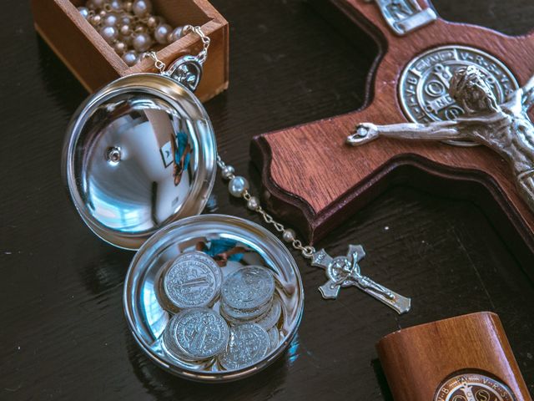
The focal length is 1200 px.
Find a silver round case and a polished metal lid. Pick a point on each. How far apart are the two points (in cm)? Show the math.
Silver round case: pixel (209, 243), depth: about 42.8 cm
Polished metal lid: pixel (139, 157), depth: about 42.6 cm
Gap in the image plane: about 3.9 cm
Depth gap = 42.8 - 42.6 = 0.2 cm
Straight-line distance = sqrt(gap in the image plane^2 + depth gap^2) = sqrt(3.9^2 + 0.2^2) = 3.9 cm
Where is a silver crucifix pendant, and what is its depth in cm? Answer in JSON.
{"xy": [355, 278], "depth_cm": 42.9}
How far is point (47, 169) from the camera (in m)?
0.45
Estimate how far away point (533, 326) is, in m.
0.42
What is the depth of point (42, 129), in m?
0.46
